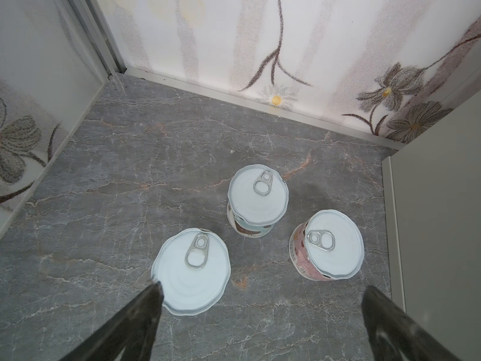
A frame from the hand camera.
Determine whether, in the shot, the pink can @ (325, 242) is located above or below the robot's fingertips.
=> above
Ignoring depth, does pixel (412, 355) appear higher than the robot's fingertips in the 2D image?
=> no
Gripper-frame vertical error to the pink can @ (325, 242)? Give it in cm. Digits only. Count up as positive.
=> -8.1
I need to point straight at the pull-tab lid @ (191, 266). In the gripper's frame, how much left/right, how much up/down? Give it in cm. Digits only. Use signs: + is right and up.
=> [-6.7, -7.4]
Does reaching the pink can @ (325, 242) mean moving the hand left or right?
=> right
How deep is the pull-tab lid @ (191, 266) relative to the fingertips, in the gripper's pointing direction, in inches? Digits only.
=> 3.2
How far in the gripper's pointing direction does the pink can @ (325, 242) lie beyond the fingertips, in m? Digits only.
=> 0.117
